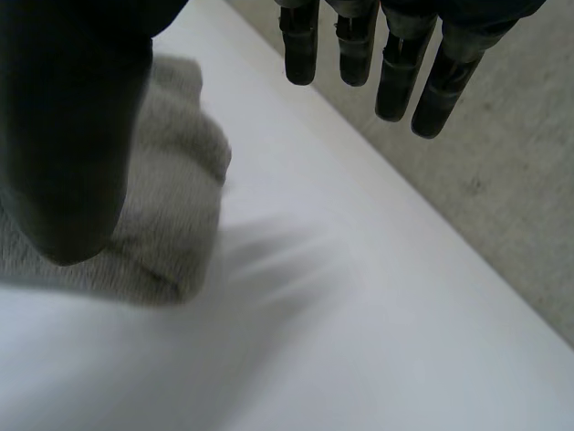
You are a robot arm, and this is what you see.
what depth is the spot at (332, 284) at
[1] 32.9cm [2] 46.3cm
1
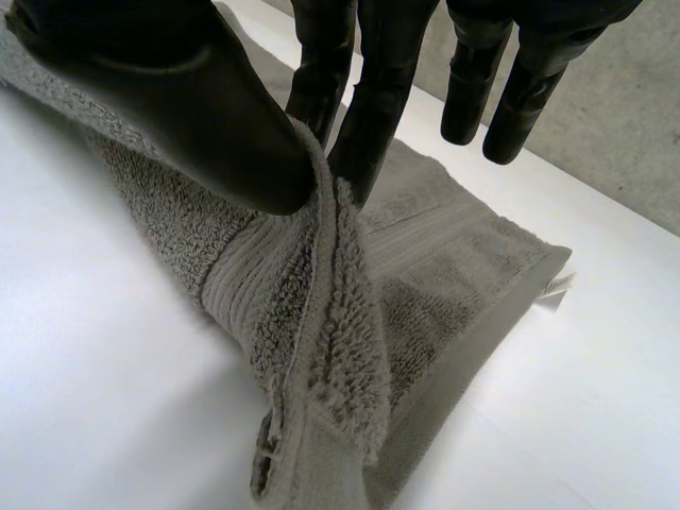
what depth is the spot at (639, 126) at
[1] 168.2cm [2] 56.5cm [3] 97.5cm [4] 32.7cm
2
